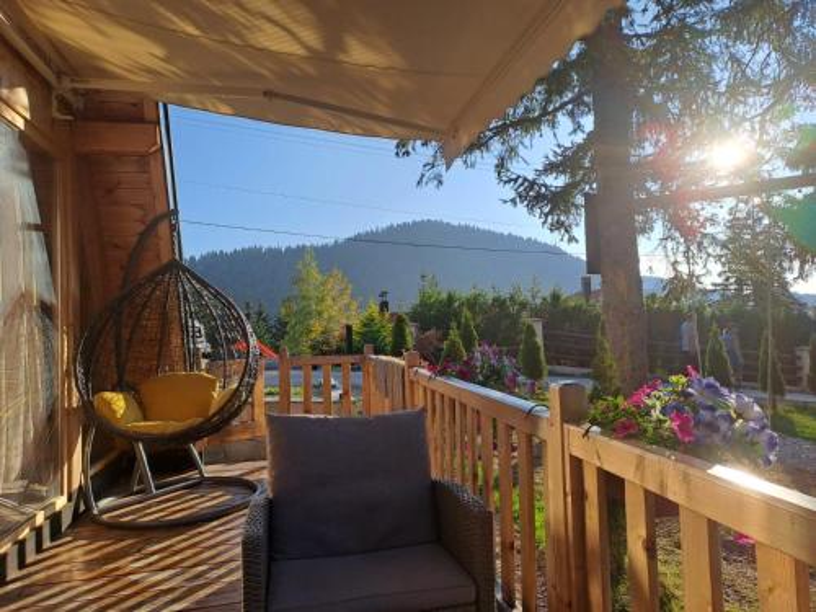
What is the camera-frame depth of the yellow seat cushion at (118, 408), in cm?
344.9
